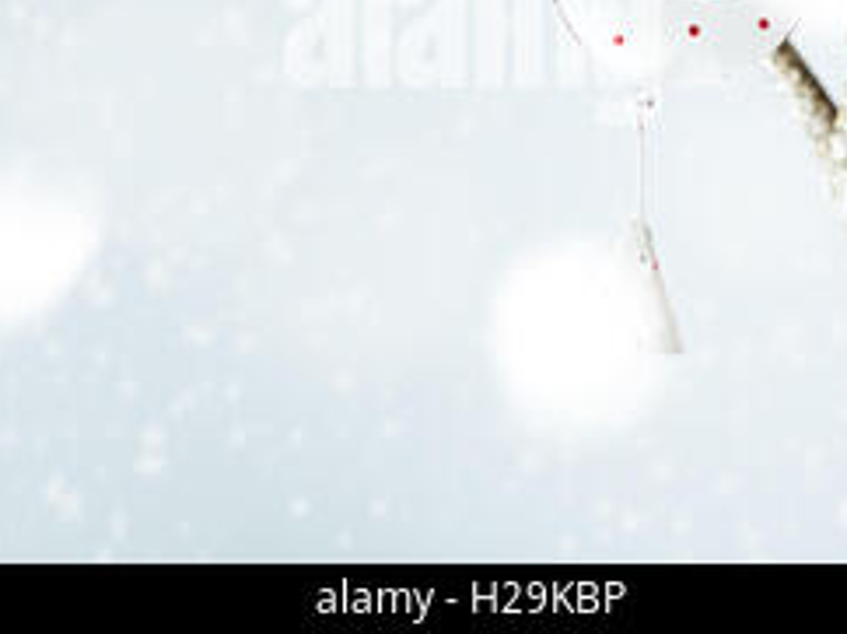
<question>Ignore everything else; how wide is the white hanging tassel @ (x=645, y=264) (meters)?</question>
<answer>Probably around 0.008 m.</answer>
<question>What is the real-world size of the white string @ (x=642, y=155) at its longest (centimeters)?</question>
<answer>My estimate is 2.6 cm.</answer>
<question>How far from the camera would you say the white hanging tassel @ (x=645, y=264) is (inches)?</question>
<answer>The white hanging tassel @ (x=645, y=264) sits about 14.1 in away.</answer>
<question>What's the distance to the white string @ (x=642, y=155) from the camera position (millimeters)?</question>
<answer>It's roughly 362 mm from the lens.</answer>
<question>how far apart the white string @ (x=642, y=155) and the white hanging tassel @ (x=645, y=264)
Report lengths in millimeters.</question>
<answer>roughly 23 mm</answer>
